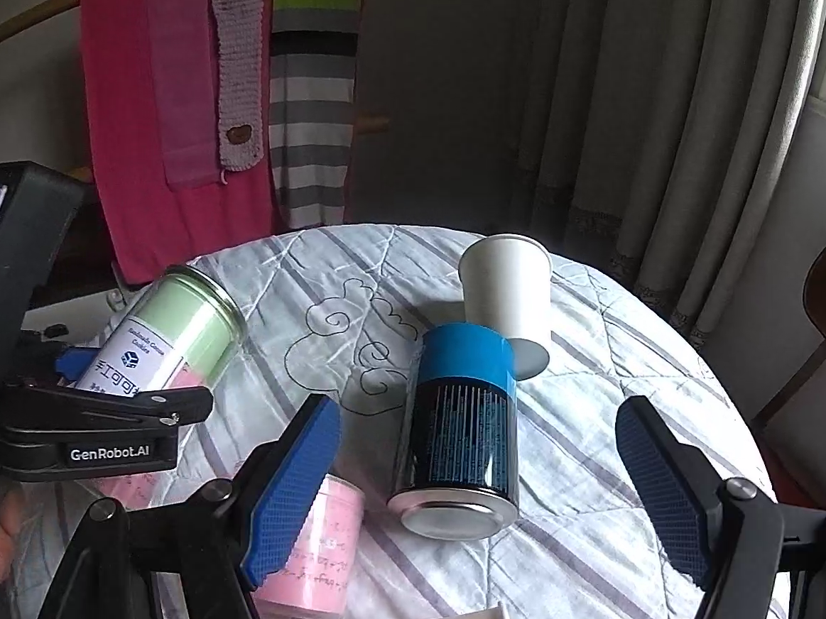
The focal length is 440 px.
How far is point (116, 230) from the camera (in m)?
0.803
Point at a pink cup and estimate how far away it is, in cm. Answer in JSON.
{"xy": [307, 589], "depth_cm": 13.9}
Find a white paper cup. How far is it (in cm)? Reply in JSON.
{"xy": [505, 272], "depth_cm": 29.7}
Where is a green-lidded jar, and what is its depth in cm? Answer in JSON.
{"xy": [185, 329], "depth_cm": 18.8}
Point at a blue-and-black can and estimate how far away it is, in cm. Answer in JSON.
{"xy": [457, 461], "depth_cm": 18.7}
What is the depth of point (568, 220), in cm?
110.9
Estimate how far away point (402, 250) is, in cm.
41.4
